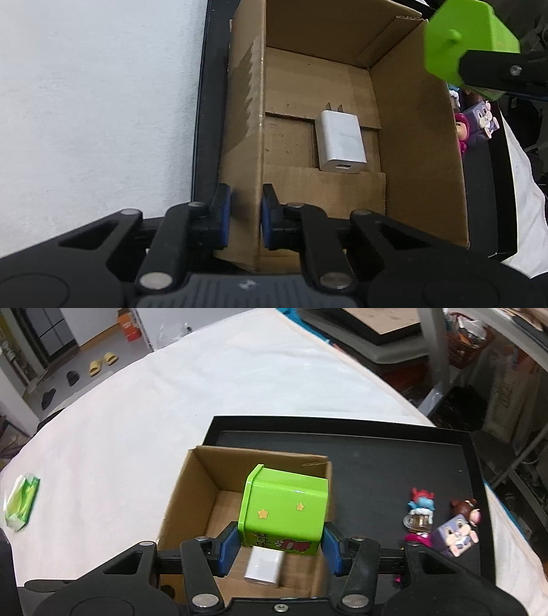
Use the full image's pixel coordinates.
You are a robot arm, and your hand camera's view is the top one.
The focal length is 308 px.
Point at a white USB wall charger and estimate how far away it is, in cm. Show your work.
Location: (340, 148)
Opposite edges: (337, 110), (343, 173)
Size in the image = √((343 − 337)² + (173 − 110)²) = 63 px
Physical size ≈ 5.1 cm
Distance = focal length × physical size / size in the image = 308 × 5.1 / 63 = 24.9 cm
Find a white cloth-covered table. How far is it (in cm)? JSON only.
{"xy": [64, 28], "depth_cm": 24.1}
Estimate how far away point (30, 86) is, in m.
0.212
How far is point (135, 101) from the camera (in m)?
0.233
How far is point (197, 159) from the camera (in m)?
0.224
